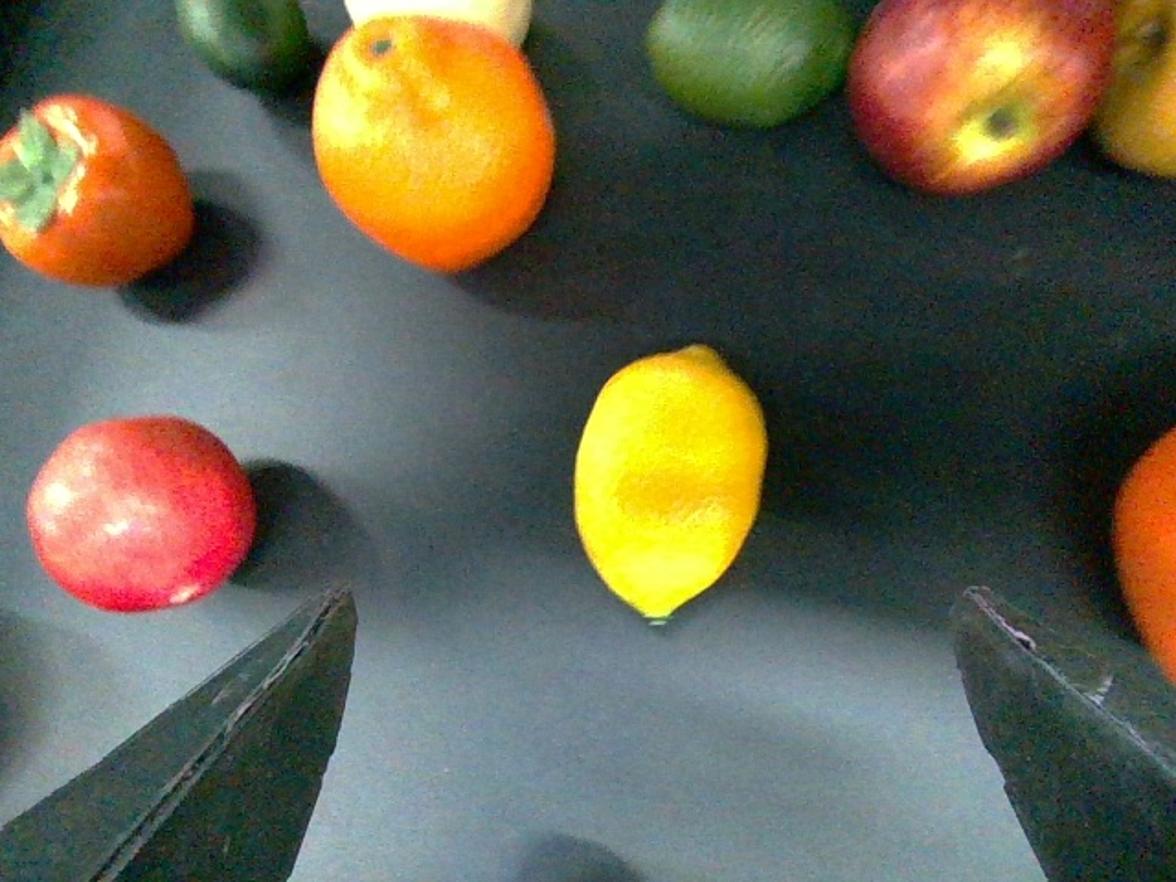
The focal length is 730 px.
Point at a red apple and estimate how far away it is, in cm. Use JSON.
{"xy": [140, 504], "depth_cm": 27.1}
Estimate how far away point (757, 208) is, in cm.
31.2
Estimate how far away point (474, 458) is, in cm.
31.4
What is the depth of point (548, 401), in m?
0.31
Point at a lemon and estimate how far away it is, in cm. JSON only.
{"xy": [671, 454], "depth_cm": 23.4}
